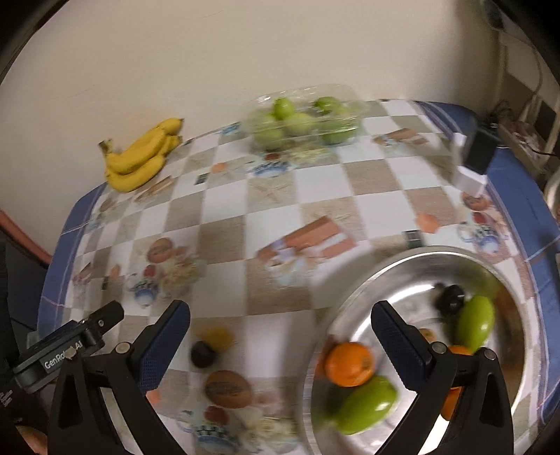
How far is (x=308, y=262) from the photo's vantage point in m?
0.21

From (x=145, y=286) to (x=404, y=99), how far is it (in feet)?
1.91

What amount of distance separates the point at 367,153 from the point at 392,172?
49mm

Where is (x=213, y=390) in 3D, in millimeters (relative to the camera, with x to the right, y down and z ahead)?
(-63, 145, 164)

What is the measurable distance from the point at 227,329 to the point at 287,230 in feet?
0.40

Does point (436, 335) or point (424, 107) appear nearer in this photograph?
point (436, 335)

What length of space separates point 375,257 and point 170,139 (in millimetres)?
434

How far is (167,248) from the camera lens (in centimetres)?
26.3

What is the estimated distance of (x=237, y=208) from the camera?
0.27m

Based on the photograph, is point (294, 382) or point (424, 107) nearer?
point (294, 382)

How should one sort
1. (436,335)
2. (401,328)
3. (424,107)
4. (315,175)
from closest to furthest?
(401,328) < (436,335) < (315,175) < (424,107)

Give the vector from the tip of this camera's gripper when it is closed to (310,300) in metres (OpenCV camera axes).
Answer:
(0.028, 0.019, 0.062)

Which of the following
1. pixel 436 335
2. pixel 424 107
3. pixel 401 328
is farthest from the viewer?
pixel 424 107

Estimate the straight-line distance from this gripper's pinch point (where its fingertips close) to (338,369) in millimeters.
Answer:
71

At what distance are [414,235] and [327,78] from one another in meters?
0.33

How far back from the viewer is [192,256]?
247mm

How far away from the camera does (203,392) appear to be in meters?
0.16

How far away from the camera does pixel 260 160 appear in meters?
0.30

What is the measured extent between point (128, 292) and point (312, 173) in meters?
0.30

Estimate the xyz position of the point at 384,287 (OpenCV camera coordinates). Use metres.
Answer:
(0.089, 0.039, 0.164)

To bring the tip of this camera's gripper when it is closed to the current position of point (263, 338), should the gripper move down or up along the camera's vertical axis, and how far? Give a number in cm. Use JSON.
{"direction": "down", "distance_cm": 5.4}

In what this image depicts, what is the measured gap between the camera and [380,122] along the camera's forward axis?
302 mm

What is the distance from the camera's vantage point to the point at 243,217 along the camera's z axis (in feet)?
0.84

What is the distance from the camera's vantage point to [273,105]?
0.32 m

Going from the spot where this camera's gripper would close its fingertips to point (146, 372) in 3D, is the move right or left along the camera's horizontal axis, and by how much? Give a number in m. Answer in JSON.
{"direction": "left", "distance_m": 0.051}

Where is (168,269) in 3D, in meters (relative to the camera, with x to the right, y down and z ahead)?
(-0.140, 0.037, 0.245)

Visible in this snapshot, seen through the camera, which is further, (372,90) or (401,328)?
(372,90)
